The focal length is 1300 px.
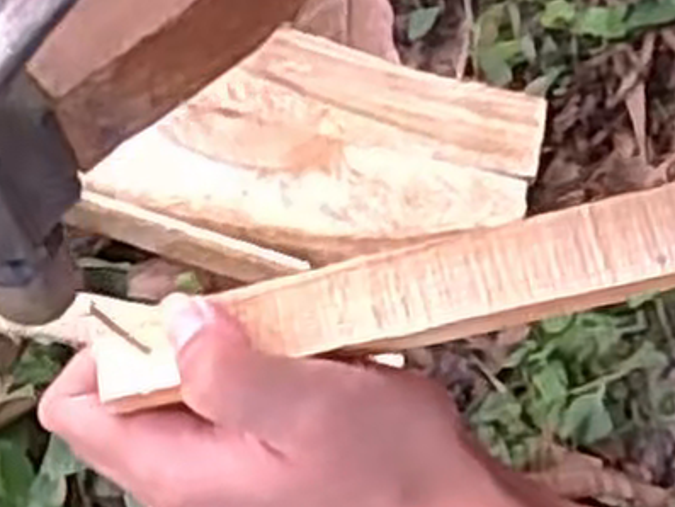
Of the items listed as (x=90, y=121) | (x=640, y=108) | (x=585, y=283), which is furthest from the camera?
(x=640, y=108)

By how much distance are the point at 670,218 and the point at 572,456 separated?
0.264 metres

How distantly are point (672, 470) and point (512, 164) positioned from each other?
165mm

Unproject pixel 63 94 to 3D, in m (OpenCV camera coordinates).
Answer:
(-0.056, -0.032, 0.263)

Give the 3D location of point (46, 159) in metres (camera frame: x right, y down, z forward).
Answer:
(-0.060, -0.020, 0.267)

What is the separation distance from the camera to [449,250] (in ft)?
1.200

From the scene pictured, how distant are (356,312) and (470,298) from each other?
0.104ft

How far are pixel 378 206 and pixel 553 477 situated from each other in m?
0.153

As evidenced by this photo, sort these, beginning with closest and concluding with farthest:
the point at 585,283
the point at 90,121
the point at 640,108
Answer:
1. the point at 90,121
2. the point at 585,283
3. the point at 640,108

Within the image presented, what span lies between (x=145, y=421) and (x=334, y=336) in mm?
59

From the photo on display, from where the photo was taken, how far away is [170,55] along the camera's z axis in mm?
278

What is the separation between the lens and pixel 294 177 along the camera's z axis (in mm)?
637

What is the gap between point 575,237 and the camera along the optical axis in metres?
0.363

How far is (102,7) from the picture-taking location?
27.2 cm

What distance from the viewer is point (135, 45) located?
0.268 m

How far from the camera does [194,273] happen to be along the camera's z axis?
0.636 metres

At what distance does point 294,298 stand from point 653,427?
1.009ft

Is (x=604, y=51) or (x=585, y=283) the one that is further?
(x=604, y=51)

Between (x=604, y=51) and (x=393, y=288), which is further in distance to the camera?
(x=604, y=51)

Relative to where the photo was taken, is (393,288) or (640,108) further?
(640,108)

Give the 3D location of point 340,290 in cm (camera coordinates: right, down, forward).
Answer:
(0.1, 1.0, 36.2)

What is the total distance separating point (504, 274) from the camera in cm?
36.2

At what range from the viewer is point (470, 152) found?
0.649 metres
